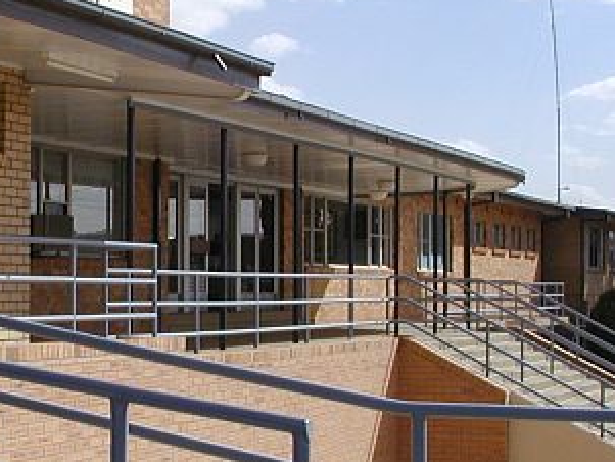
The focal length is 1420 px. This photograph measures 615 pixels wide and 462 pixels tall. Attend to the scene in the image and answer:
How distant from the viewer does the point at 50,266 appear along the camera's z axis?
19.4m

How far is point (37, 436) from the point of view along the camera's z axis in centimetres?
1005

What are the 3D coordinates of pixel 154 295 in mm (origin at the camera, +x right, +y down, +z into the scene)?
(-1599, 673, 14705)

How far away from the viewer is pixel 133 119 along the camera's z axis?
16.0m

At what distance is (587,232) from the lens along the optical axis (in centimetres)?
4716

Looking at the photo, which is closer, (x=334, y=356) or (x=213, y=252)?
(x=334, y=356)

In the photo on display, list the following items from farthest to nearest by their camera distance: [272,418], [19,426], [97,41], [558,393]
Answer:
[558,393] → [97,41] → [19,426] → [272,418]

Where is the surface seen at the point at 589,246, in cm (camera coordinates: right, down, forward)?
(915, 50, 4726)

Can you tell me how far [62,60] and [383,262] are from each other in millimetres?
20543

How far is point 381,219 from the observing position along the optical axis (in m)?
33.9

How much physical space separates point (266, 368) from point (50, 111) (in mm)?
4580

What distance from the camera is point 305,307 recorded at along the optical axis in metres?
24.4

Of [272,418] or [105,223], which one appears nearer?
[272,418]

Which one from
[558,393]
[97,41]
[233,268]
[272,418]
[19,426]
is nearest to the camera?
[272,418]

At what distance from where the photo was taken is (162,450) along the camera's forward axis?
37.5 feet

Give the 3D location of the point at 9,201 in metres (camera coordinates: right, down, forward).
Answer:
(-3.04, -0.30, 14.23)

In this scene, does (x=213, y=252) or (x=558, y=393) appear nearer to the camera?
(x=558, y=393)

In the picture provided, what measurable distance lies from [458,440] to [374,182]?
13047 mm

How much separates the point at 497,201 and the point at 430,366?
21.1 meters

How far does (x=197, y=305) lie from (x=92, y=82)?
2.64 metres

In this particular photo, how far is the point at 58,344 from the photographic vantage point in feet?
38.3

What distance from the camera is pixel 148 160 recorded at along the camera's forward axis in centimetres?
2275

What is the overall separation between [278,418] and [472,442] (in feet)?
41.1
